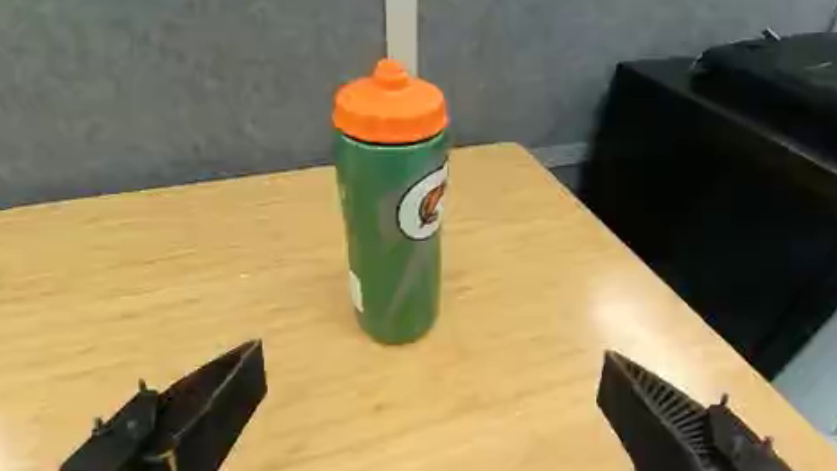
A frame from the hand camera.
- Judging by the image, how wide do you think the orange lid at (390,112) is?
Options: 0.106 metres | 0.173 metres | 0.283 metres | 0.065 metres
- 0.065 metres
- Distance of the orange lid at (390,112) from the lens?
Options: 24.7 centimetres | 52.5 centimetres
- 24.7 centimetres
